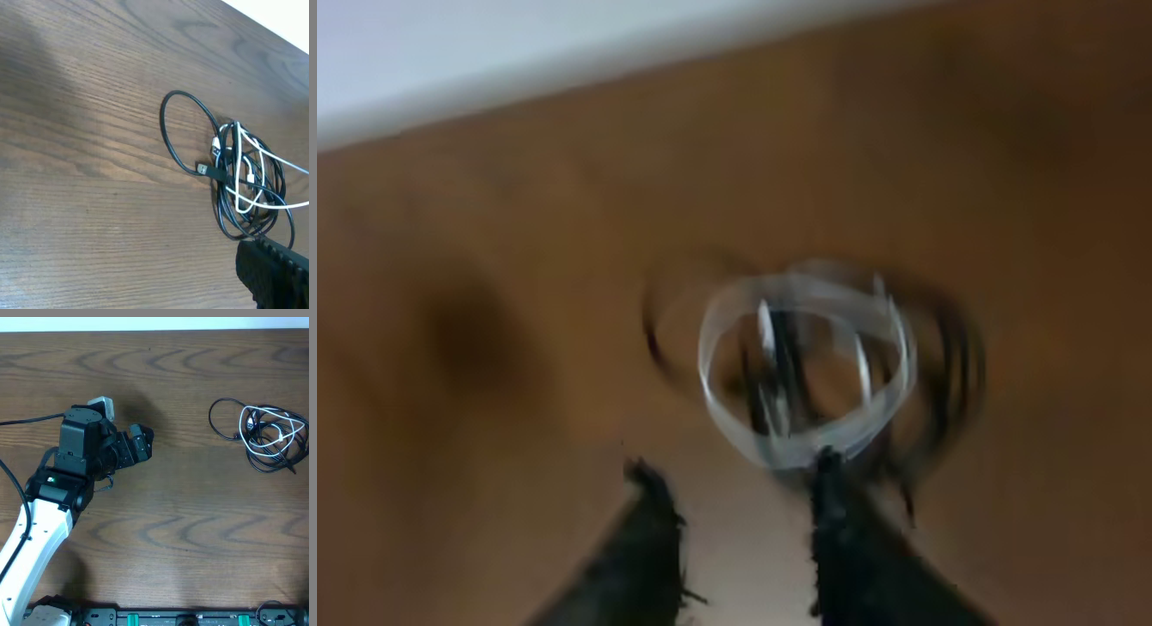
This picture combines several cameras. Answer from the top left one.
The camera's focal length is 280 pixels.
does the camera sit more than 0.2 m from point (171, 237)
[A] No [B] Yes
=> B
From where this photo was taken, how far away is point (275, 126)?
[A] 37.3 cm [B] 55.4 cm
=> B
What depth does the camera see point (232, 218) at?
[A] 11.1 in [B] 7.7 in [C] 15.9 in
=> C
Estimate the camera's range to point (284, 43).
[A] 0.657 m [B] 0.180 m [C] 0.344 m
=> A
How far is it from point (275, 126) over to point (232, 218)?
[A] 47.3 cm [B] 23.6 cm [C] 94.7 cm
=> B
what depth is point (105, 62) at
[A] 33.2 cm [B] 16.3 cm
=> A
